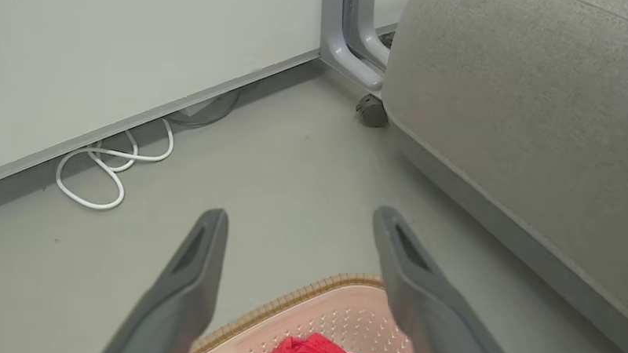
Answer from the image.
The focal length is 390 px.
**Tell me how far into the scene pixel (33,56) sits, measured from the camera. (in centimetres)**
It's about 48.5 cm away.

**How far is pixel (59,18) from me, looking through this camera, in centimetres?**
It's roughly 47.8 cm from the lens.

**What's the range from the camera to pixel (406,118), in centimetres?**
53.1 cm.

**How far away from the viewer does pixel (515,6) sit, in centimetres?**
36.3 cm or so.

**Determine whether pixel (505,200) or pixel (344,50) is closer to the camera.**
It looks like pixel (505,200) is nearer.

